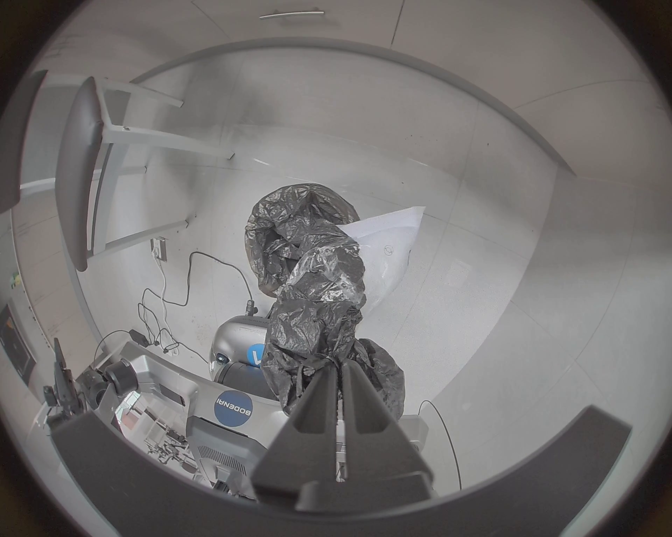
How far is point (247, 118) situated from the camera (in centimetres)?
43.9

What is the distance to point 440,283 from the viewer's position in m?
0.61

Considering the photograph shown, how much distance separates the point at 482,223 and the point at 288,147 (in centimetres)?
68.2

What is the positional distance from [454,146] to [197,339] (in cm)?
143.0

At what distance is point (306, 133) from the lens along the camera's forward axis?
17.97 inches

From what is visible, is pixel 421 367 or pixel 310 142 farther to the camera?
pixel 421 367

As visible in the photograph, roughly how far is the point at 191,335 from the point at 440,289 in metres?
1.25

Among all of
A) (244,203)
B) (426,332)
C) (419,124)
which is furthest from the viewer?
(426,332)

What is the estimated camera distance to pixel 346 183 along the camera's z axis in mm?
508

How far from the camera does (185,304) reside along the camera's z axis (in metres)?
0.73

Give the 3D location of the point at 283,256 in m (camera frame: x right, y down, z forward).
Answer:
(-0.111, -0.025, 0.373)

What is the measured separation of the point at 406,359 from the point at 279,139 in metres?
1.00

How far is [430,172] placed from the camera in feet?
1.56

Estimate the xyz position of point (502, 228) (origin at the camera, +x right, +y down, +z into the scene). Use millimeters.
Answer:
(604, -145, 512)

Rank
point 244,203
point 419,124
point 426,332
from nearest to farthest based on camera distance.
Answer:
point 419,124
point 244,203
point 426,332

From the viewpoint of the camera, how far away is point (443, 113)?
1.309ft

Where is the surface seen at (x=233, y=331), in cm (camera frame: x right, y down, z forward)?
(-29.0, 17.9, 45.5)

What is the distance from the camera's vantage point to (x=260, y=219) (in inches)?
12.50

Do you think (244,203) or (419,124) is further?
(244,203)

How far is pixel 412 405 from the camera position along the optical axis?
0.91m

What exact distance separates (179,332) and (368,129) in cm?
132.6

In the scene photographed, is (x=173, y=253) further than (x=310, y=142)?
Yes

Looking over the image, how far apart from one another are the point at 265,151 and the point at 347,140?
25.3cm
